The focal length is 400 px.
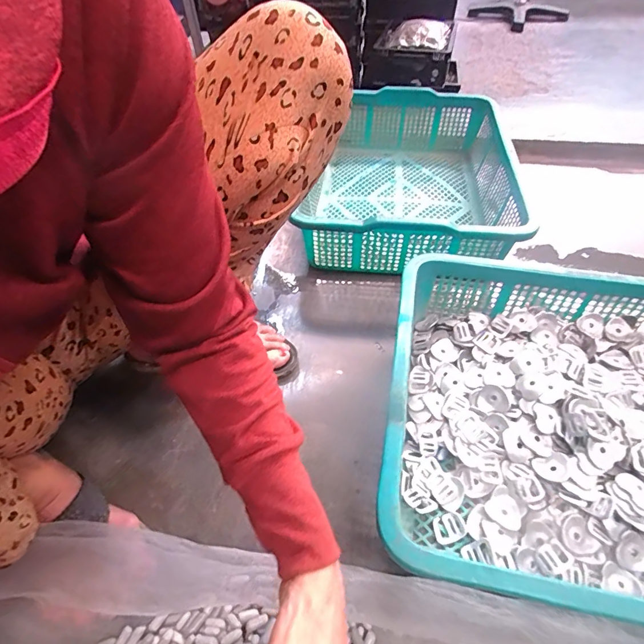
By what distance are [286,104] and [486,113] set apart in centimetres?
66.0

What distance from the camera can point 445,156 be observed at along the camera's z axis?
3.027 feet

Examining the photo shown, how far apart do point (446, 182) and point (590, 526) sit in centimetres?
66.5

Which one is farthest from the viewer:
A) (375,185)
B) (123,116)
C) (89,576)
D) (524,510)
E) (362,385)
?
(375,185)

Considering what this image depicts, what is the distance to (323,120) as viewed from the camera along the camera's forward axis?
1.065ft

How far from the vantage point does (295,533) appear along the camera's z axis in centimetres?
27.5

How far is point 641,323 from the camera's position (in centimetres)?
51.9

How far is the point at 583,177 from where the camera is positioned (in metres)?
0.935

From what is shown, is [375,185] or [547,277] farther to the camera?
[375,185]

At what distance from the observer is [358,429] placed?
49.6 centimetres

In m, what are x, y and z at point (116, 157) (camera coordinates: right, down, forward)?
(-0.092, -0.074, 0.178)

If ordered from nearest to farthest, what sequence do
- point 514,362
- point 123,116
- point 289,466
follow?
point 123,116, point 289,466, point 514,362

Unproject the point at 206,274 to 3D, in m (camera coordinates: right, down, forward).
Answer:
(-0.076, -0.031, 0.261)

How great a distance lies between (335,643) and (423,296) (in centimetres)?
41.8

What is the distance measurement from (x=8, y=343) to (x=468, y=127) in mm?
927

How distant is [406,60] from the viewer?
1.258 metres

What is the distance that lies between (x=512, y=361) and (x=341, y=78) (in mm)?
373

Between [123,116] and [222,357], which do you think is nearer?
[123,116]

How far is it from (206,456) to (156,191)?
0.370 m

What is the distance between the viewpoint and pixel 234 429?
0.301 m

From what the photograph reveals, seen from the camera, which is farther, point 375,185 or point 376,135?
point 376,135

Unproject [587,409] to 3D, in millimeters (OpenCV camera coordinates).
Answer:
(288, 95, 431)

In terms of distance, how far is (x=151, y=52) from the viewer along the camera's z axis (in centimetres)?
16.0
